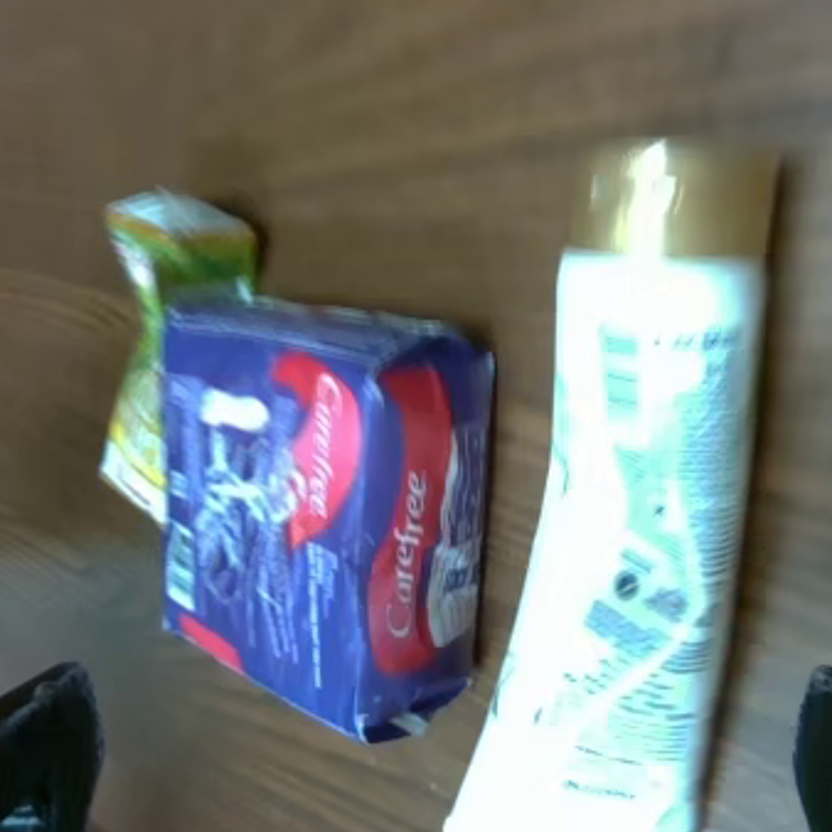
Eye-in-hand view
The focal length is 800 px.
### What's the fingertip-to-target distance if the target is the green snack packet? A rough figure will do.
I'd put it at 0.25 m.

